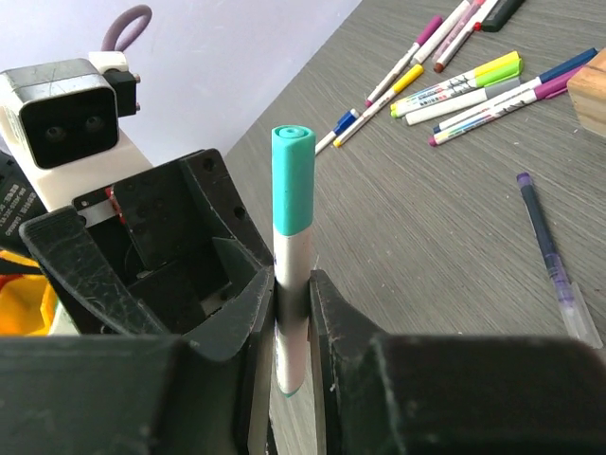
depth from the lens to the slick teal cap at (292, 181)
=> about 0.103 m
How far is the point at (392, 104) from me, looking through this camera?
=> about 0.449 m
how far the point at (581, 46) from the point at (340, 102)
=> about 0.300 m
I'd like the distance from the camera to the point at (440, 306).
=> about 0.304 m
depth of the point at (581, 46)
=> about 0.323 m
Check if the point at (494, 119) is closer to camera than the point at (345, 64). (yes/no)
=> yes
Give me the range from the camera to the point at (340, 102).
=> about 0.557 m
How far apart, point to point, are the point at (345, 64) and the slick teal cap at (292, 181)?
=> about 0.566 m
